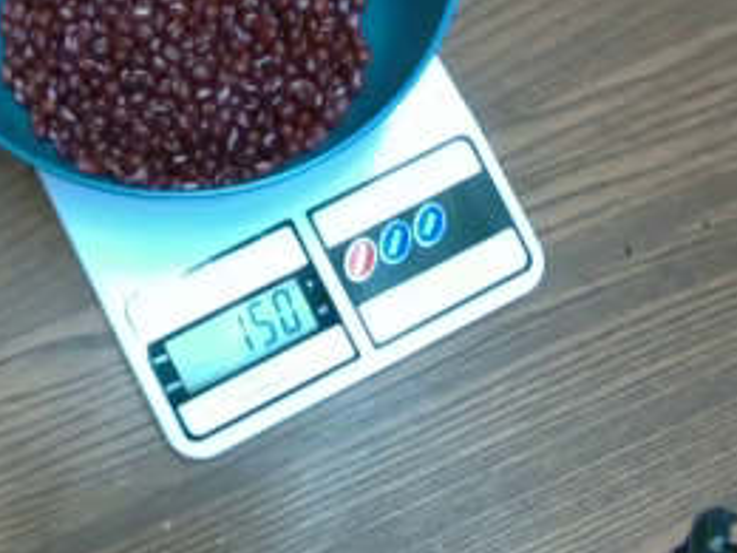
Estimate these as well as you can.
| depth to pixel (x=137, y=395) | 33.3 centimeters |
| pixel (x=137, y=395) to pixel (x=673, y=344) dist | 20.3 centimeters |
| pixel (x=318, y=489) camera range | 33.7 centimeters |
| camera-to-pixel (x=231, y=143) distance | 30.0 centimeters |
